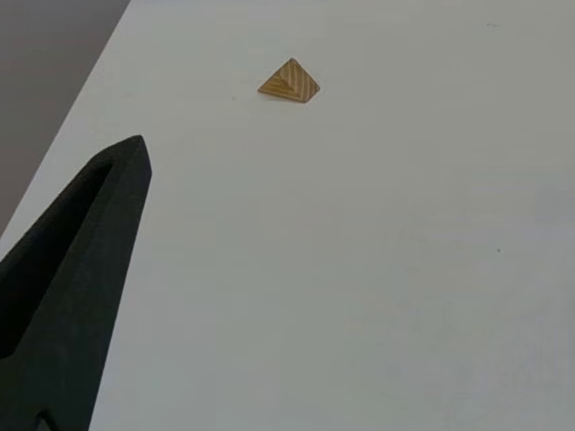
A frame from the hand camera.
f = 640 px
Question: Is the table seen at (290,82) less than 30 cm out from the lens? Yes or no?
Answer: No

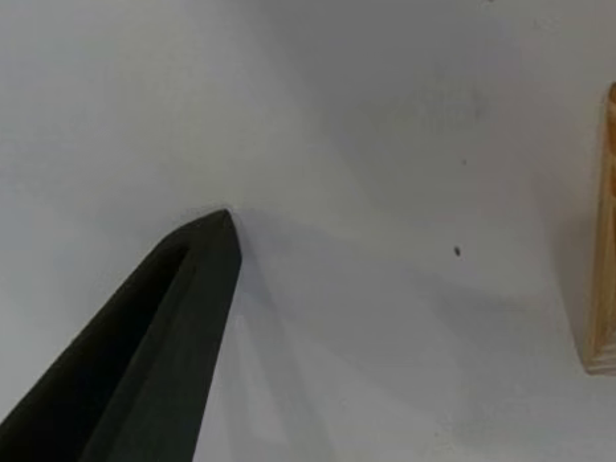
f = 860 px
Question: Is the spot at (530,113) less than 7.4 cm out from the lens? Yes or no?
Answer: No

